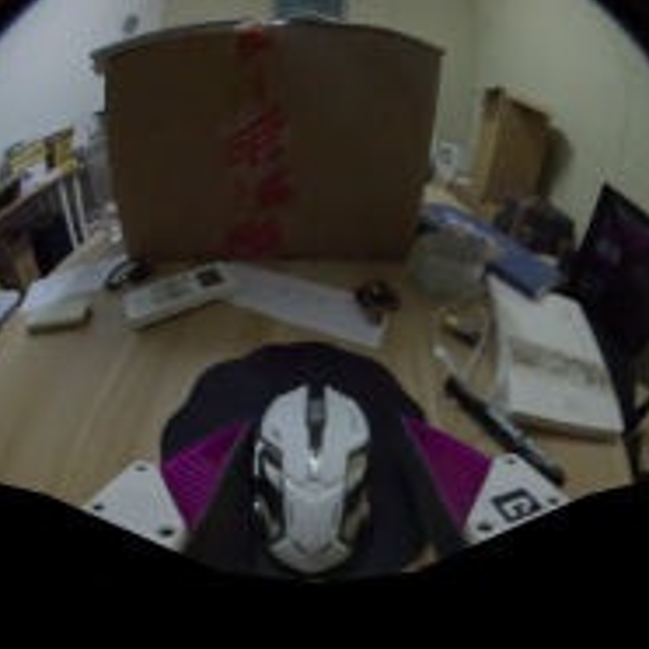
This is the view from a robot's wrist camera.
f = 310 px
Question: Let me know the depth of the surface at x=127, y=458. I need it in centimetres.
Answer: It's roughly 17.4 centimetres from the lens.

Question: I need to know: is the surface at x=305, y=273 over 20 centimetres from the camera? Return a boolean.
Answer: True

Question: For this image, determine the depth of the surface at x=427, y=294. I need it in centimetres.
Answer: Its depth is about 36.3 centimetres.

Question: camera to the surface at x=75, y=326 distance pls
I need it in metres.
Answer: It's about 0.271 metres away.

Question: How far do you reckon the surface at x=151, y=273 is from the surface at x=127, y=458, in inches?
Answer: Estimated: 10.5 inches.

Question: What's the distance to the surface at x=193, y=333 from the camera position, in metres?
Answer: I'd say 0.285 metres.

